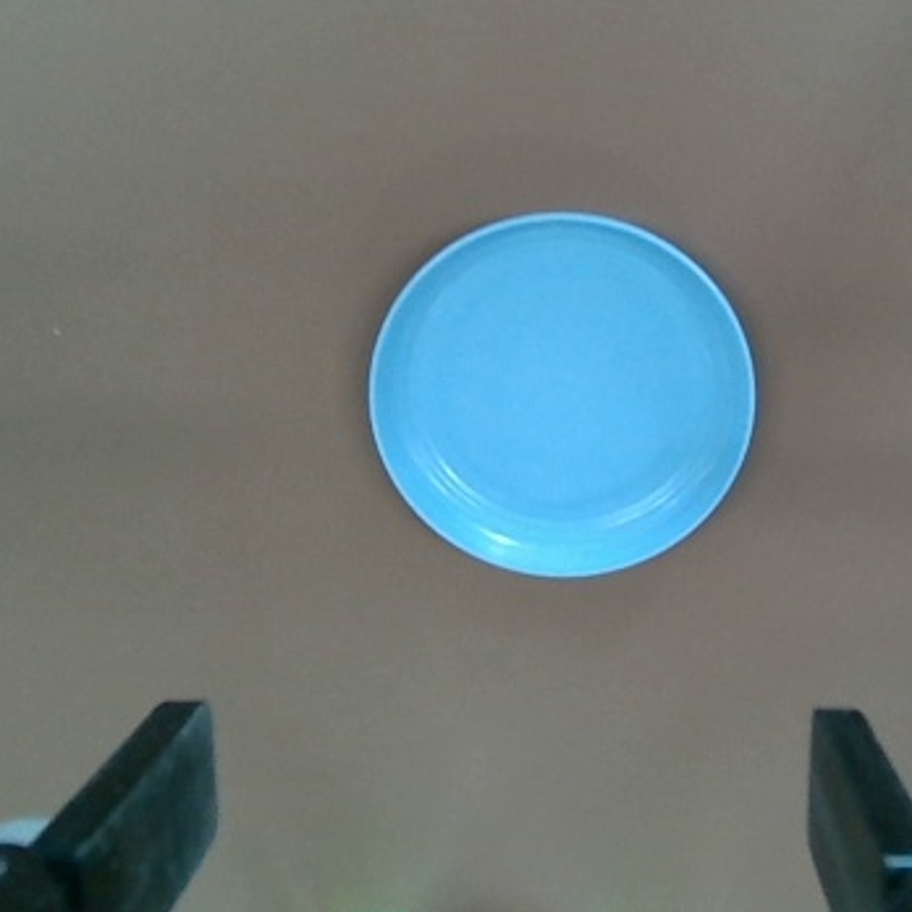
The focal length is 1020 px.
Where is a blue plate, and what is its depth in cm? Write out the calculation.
Position in the image: (562, 365)
Endpoints: (370, 394), (753, 394)
Size in pixels = 753 - 370 = 383 px
Real size ≈ 20.1 cm
Distance from the camera = focal length × real size / size in pixels = 1020 × 20.1 / 383 = 53.5 cm
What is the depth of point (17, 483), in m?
0.567
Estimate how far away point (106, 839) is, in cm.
11.6
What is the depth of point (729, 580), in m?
0.578
